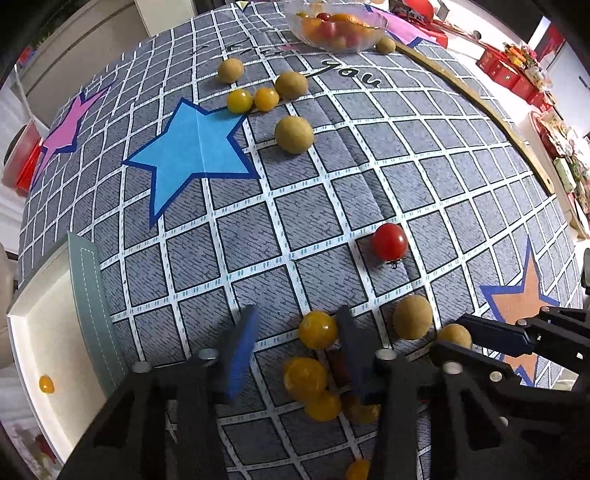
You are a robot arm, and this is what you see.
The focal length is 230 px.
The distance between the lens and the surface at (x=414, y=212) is 14.2 cm.
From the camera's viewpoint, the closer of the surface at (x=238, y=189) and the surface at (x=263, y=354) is the surface at (x=263, y=354).
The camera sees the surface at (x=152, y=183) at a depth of 14.7 cm.
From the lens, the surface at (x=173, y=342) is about 12.1 cm away.
